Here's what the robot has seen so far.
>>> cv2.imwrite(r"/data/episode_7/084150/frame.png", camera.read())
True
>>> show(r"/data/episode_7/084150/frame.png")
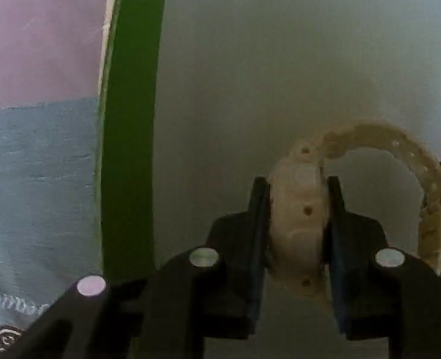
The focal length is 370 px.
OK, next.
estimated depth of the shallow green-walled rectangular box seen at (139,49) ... 0.12 m
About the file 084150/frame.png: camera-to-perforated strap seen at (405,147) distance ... 0.11 m
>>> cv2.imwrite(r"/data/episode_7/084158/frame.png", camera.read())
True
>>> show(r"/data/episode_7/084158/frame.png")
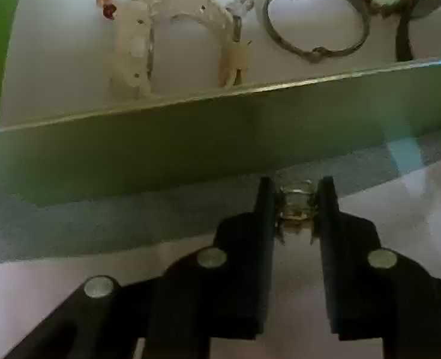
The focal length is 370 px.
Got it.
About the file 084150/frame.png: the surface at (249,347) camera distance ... 0.15 m
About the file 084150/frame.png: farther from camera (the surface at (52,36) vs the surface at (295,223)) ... the surface at (52,36)
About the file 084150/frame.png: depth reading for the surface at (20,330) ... 0.18 m
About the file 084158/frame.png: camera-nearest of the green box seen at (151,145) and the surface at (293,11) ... the green box seen at (151,145)
